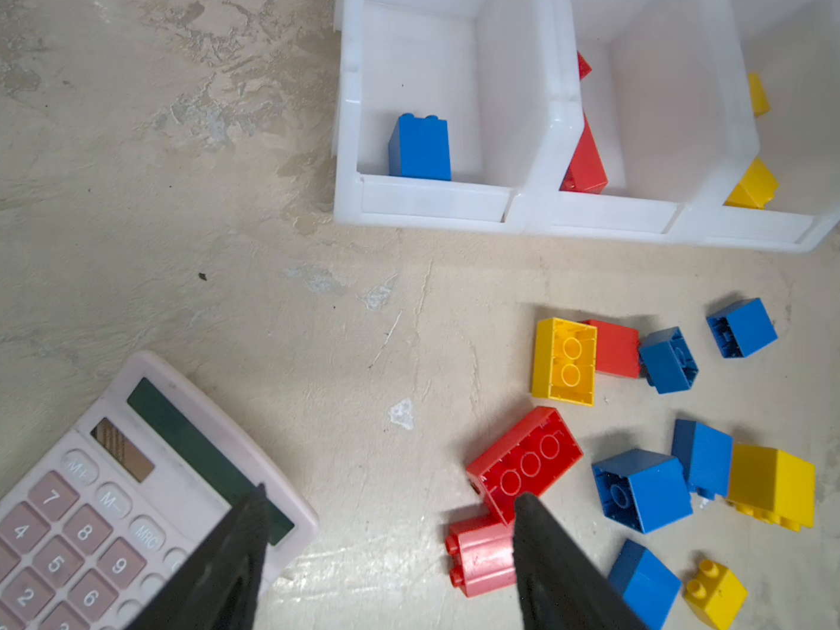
If the robot picked up the pink calculator and set it down at the blue brick at pixel <742, 327>, would the object move farther from the camera or closer to the camera?
Answer: farther
Tell me the move, in the camera's own directions (left/right, up/down, forward/back), that brings the blue brick at pixel <742, 327> to where the yellow brick at pixel <564, 339> is.
Answer: left: 14.9 centimetres, down: 0.4 centimetres and back: 3.7 centimetres
In the wrist camera's frame, what's the left/right, up/down and forward/back translation from the blue lego at pixel <643, 490> to the blue brick at pixel <742, 327>?
Answer: right: 11.0 centimetres, up: 8.7 centimetres and forward: 5.7 centimetres
Relative to the blue brick at pixel <742, 327>, tell me if the pink calculator is right or left in the image.
Answer: left
Where is the blue brick at pixel <742, 327> relative to the red lego at pixel <532, 456> in the image, left or right?
Answer: right
For the yellow brick at pixel <564, 339> to reach the red lego at pixel <532, 456>, which vertical direction in the image does it need to move?
Answer: down
With fingers that open to 5 centimetres, is the yellow brick at pixel <564, 339> narrow enough for the gripper to close around it? Reply YES or NO.
Answer: YES
